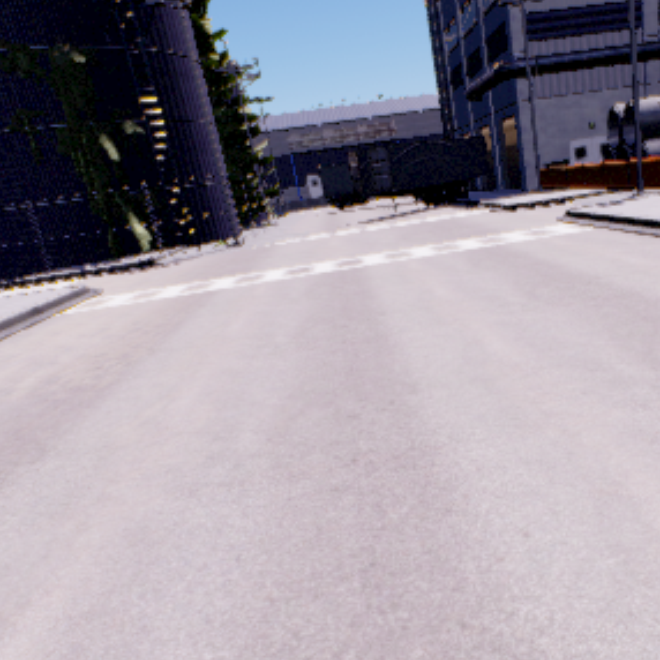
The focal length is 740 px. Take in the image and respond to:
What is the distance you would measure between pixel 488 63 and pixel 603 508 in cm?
5296

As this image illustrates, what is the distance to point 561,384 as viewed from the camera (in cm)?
691

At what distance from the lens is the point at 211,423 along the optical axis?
7.94m

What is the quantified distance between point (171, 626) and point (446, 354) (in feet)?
18.6

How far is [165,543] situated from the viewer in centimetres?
515

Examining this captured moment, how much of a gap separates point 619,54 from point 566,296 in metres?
38.2

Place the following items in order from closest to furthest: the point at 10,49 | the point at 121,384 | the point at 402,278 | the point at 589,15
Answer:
the point at 121,384 < the point at 402,278 < the point at 10,49 < the point at 589,15

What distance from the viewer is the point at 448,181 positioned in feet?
155

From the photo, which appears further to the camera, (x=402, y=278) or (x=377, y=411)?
(x=402, y=278)

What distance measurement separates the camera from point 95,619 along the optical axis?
429 centimetres

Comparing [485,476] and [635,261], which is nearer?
[485,476]

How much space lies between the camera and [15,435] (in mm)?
9019

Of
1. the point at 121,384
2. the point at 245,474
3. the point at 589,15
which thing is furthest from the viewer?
the point at 589,15

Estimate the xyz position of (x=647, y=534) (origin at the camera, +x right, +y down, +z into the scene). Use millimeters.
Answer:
(1787, 1142, 3802)

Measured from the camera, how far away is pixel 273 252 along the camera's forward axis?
3095 centimetres

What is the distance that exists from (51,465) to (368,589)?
4568mm

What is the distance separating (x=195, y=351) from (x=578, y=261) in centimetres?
769

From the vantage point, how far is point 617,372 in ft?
22.7

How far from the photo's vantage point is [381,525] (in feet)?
15.4

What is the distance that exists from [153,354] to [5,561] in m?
7.37

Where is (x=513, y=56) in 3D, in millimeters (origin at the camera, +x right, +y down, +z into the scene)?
(11028, -15512, 45193)

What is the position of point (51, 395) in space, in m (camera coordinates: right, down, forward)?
(-3.60, 1.00, 10.83)

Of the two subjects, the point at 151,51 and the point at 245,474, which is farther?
the point at 151,51
